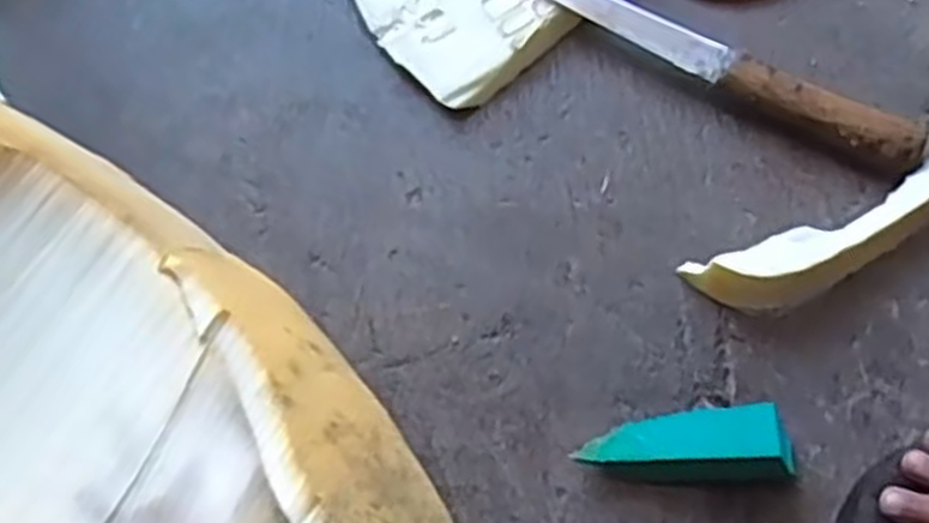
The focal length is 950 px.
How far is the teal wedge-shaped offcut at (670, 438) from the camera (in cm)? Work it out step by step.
Edges: (571, 455), (791, 444)
True size ≈ 13.2 cm
Size in the image = √((791 - 571)² + (455 - 444)²) = 220 px
Depth = focal length × true size / size in the image = 950 × 13.2 / 220 = 57.0 cm
